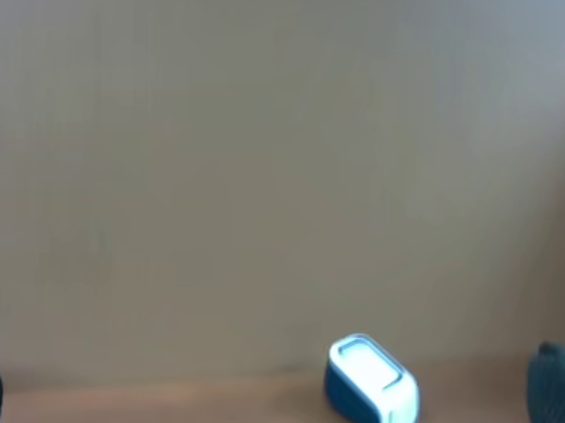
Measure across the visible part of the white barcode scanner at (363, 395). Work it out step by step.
Actual size ≈ 10.4 cm
Edge pixels: (345, 416), (395, 360)
Size in pixels = √((395 - 345)² + (416 - 360)²) = 75 px
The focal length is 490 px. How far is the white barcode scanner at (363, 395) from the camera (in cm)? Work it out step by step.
Depth = focal length · actual size / size in pixels = 490 · 10.4 / 75 = 67.9 cm
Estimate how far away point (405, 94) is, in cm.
69.5
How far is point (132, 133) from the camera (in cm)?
60.6
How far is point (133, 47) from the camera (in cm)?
58.1
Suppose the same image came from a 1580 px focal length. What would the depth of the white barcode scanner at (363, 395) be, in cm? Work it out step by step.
Depth = focal length · actual size / size in pixels = 1580 · 10.4 / 75 = 219.1 cm
